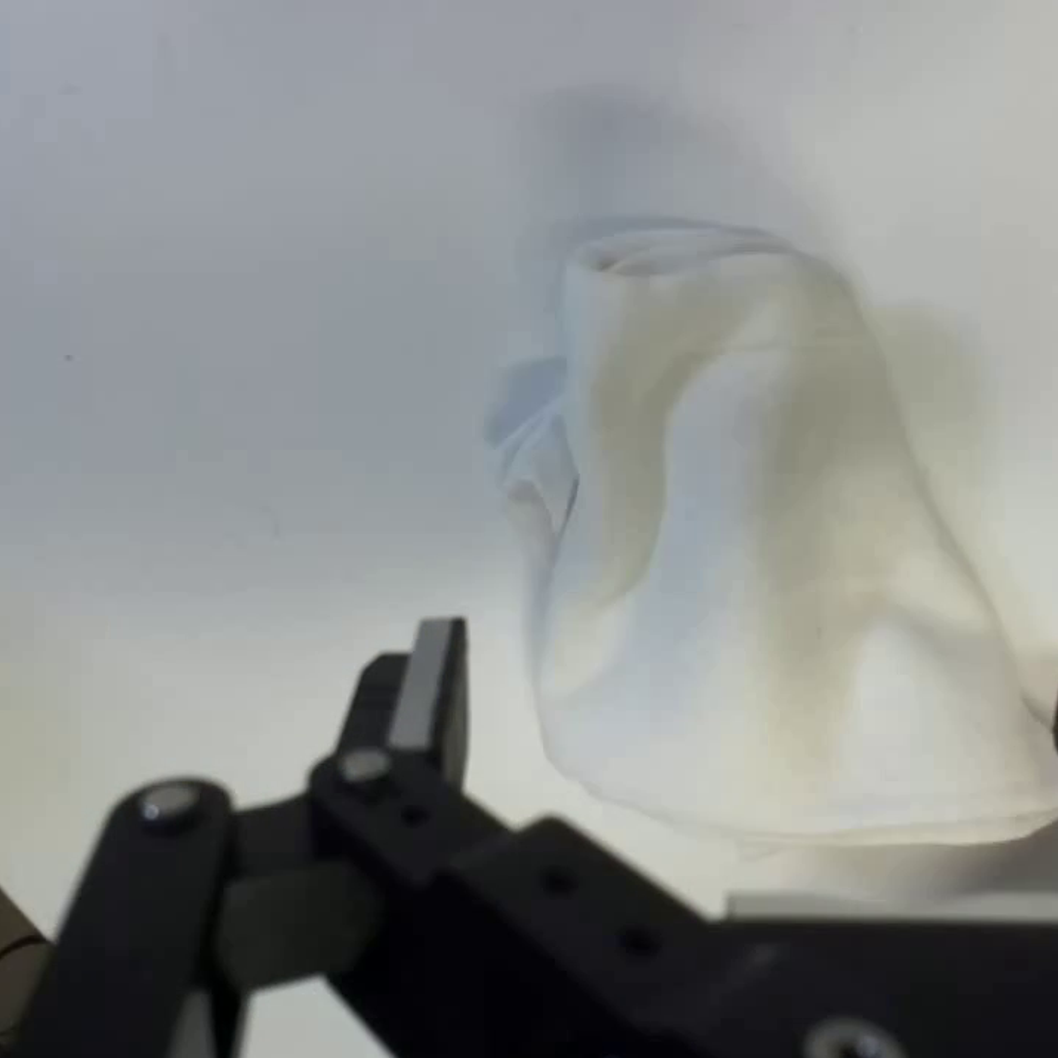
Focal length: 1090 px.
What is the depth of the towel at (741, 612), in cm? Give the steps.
Real size ≈ 17.1 cm
Opposite edges: (574, 251), (847, 842)
Size in pixels = √((847 − 574)² + (842 − 251)²) = 651 px
Distance from the camera = focal length × real size ÷ size in pixels = 1090 × 17.1 ÷ 651 = 28.6 cm
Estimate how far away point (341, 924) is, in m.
0.11
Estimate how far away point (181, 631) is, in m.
0.32
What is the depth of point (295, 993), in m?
0.36
